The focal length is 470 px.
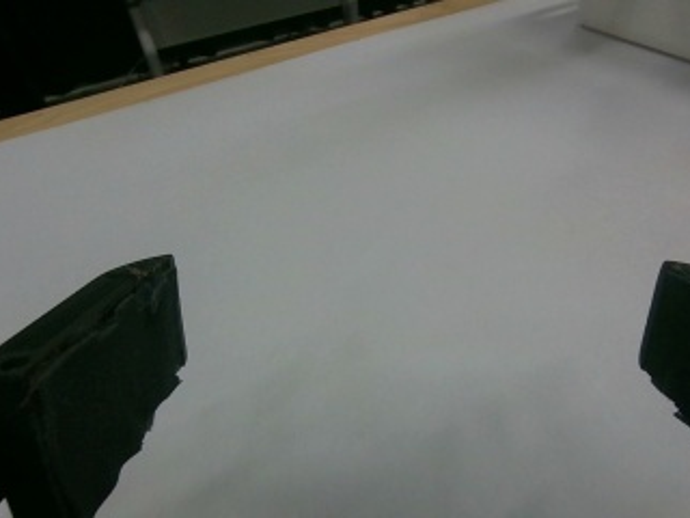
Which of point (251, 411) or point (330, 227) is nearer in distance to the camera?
point (251, 411)

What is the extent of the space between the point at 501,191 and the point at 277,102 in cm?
19.3

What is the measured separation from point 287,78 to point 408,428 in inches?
12.51

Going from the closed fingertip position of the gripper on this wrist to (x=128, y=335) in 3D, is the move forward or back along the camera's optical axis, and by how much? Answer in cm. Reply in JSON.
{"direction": "back", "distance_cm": 4.1}

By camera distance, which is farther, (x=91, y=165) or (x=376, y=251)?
(x=91, y=165)

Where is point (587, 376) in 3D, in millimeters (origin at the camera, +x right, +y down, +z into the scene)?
(92, 45, 173)

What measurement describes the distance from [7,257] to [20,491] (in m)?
0.239

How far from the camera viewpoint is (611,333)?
18.6 cm

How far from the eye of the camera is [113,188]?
0.293 m

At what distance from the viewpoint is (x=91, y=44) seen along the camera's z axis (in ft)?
6.194

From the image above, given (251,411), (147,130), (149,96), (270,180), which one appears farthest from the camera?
(149,96)

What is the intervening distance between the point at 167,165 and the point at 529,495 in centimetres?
27.3

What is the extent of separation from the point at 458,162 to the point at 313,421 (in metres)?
0.181

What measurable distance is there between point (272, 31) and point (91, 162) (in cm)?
197.5

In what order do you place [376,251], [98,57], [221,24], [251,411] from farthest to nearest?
[98,57] → [221,24] → [376,251] → [251,411]

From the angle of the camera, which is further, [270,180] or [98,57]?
[98,57]

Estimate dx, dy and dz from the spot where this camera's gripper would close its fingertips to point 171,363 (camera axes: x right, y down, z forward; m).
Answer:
(-0.046, 0.011, -0.028)

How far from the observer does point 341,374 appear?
18.4 cm

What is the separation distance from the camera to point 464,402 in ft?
0.559

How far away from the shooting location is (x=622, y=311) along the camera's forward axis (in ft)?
0.632

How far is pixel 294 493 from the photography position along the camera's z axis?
153 millimetres

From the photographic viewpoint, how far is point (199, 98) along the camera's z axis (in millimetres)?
378

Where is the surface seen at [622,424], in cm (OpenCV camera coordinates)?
(9.7, 5.8, 15.8)

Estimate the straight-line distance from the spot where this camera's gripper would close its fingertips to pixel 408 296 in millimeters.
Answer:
98

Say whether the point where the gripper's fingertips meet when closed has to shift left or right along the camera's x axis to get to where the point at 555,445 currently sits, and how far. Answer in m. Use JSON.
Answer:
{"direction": "right", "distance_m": 0.056}

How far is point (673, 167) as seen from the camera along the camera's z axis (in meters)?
0.261

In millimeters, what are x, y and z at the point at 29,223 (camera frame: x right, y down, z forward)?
(-180, -20, 275)
